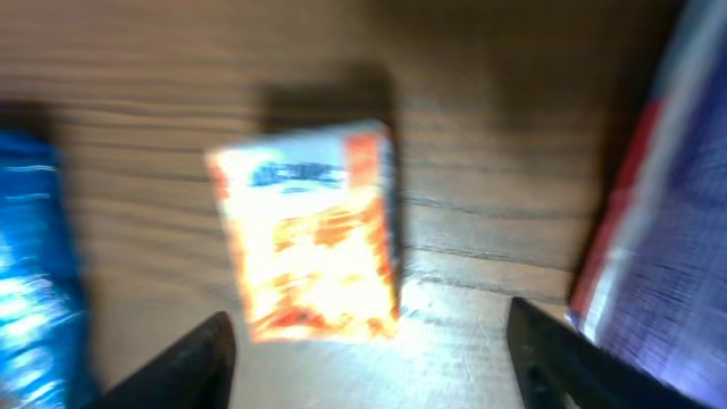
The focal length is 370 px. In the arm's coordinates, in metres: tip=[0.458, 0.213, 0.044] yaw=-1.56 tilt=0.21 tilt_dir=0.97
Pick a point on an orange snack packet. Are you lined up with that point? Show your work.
Orange snack packet: at (312, 232)
Going straight down, the gripper lands at: (373, 289)
Offset right in the picture ~ -0.019 m
Offset up in the picture ~ 0.019 m
Picture right, in the arm's axes = (cos(yaw), sin(yaw)) = (cos(-1.56), sin(-1.56)) = (0.011, -1.000)
Picture up, in the arm's axes = (-sin(yaw), cos(yaw)) = (1.000, 0.011)
Move = offset right * picture right + offset up * picture up = -0.019 * (0.011, -1.000) + 0.019 * (1.000, 0.011) = (0.019, 0.019) m
New position = tip + move = (0.458, 0.213) + (0.019, 0.019) = (0.477, 0.232) m
Distance to move = sqrt(0.019**2 + 0.019**2) = 0.027 m
Lined up (within 0.02 m)? 0.027 >= 0.02, so no
